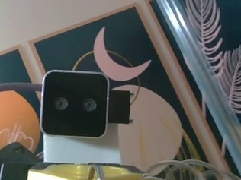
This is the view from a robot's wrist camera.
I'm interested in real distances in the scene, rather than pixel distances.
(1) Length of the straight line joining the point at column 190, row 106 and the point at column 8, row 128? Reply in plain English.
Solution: Looks like 19.3 inches.
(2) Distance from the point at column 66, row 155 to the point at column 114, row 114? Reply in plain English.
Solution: They're about 1.6 inches apart.
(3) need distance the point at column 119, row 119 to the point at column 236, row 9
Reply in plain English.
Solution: It's about 22.5 inches.
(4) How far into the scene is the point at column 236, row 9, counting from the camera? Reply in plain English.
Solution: Around 26.5 inches.
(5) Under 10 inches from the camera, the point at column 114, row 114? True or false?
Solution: True.
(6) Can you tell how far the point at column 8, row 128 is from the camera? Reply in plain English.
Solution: I'd estimate 28.7 inches.
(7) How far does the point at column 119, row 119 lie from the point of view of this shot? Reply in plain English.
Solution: 7.8 inches.
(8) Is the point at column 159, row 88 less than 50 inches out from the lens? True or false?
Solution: True.
